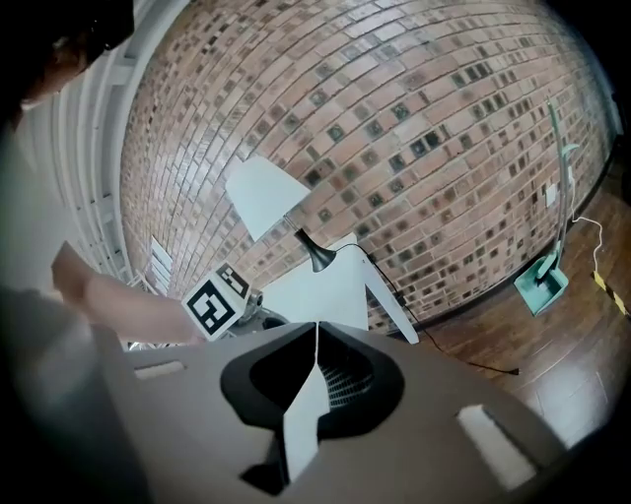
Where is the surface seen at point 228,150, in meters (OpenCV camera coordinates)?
(-0.337, -0.384, 0.450)

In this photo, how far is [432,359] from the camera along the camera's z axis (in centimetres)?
5.1

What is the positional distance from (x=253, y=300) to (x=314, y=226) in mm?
392

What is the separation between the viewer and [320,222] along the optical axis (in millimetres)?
535

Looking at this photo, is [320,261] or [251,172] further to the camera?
[320,261]

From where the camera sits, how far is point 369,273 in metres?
0.531

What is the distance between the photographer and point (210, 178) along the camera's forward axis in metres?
0.523

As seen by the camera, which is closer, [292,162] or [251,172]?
[251,172]

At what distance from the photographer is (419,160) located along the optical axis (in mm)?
360

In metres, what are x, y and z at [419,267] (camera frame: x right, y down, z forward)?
(0.418, 0.066, 0.537)

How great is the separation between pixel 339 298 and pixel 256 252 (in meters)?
0.511

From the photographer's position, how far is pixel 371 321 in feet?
2.494

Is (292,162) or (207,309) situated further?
(292,162)

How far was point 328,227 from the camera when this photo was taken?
21.21 inches

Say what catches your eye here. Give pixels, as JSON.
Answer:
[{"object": "brick wall", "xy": [415, 119]}, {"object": "teal dustpan", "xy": [539, 282]}]

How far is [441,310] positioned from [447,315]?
0.220 ft

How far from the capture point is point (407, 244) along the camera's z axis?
1.650 ft

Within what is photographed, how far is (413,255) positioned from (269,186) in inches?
21.67
